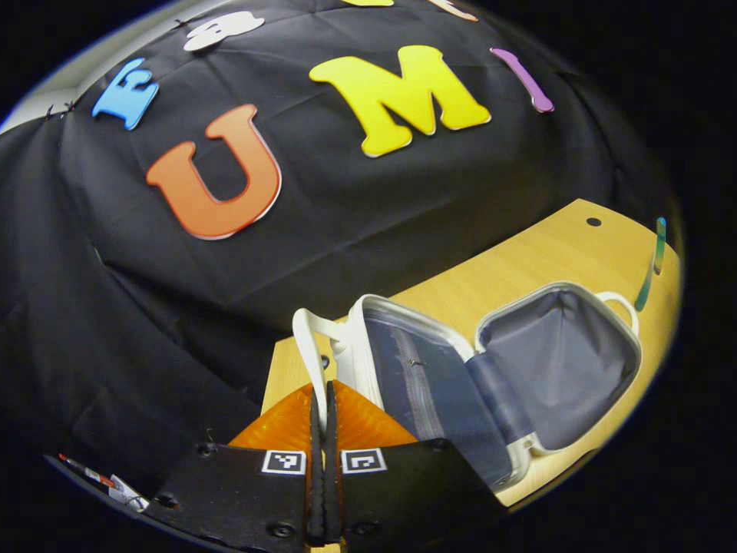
Input: Find the depth of point (466, 163). Answer in cm.
Output: 43.8 centimeters
Input: Is point (269, 277) more than 70 centimeters from where the picture was taken? Write 1 for yes and 0 for no.
Output: 0
Input: Give me the range from the camera to point (284, 408). Answer in cm.
Output: 9.7 centimeters
Input: Tell me if point (494, 320) is nearer to the camera than 17 centimeters. Write 1 for yes and 0 for no.
Output: 0
Input: Looking at this photo, what's the depth of point (163, 382) (cm)?
Output: 37.5 centimeters
Input: What distance separates point (319, 108) from the camera (cm)?
Output: 35.9 centimeters
